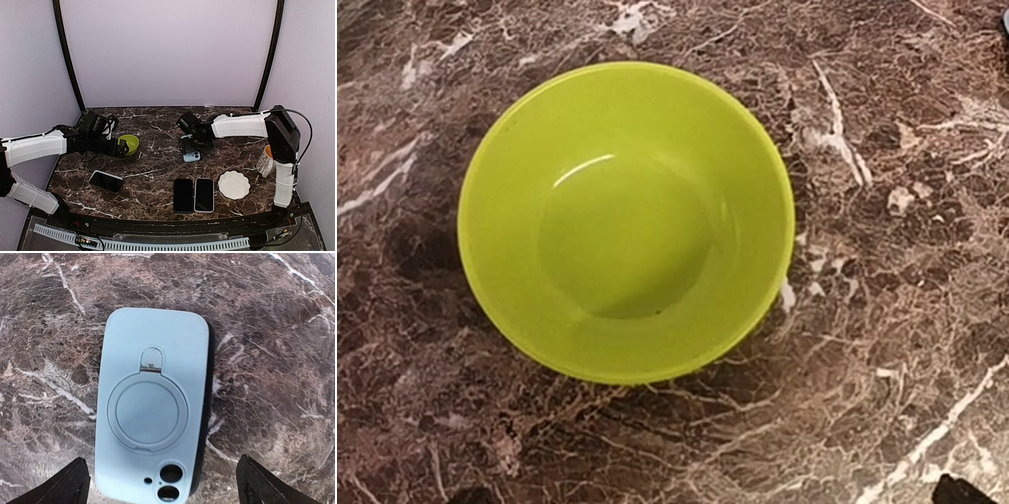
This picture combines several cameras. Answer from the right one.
Judging by the image, how wide do you think the green bowl at pixel (627, 217) is, in millimeters? Tell me briefly.
Answer: The width of the green bowl at pixel (627, 217) is 112mm.
Work out how far the green bowl at pixel (627, 217) is from the camera's viewpoint. (in millimeters) Tell me briefly.
Answer: From the viewpoint of this photo, the green bowl at pixel (627, 217) is 209mm away.
